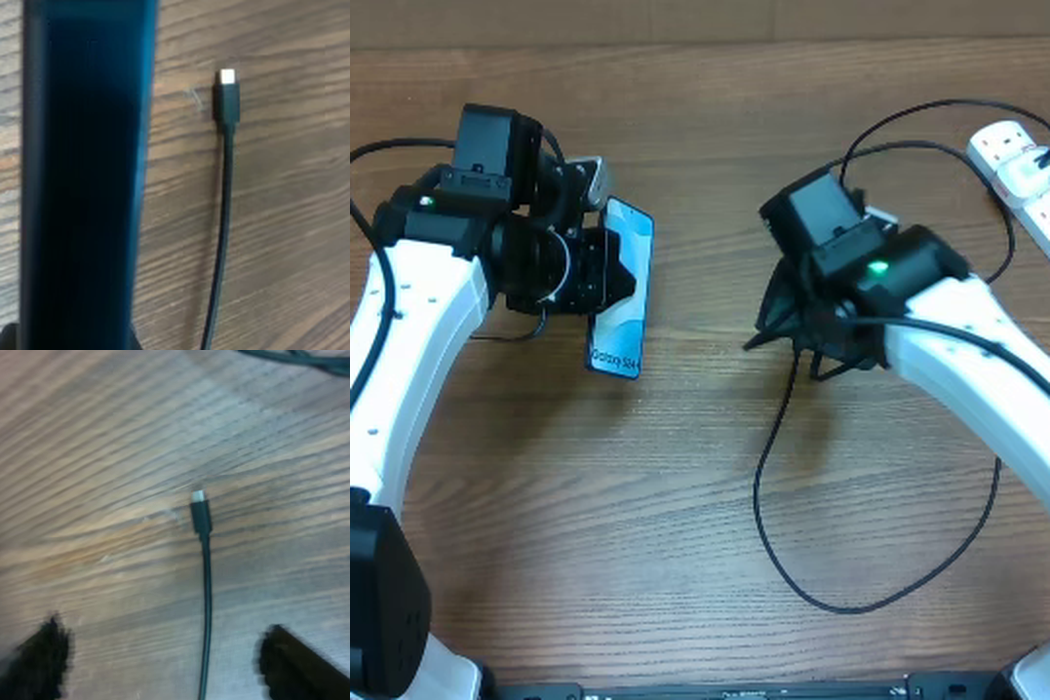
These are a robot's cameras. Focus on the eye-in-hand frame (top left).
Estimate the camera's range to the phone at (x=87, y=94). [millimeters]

approx. 46mm

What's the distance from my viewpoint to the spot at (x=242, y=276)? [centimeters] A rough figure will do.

approx. 34cm

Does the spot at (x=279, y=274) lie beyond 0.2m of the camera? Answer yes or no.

yes

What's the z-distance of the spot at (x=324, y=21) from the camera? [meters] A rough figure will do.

approx. 0.35m

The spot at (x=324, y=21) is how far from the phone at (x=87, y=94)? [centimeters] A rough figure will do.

approx. 32cm

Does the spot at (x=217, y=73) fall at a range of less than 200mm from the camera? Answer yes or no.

no

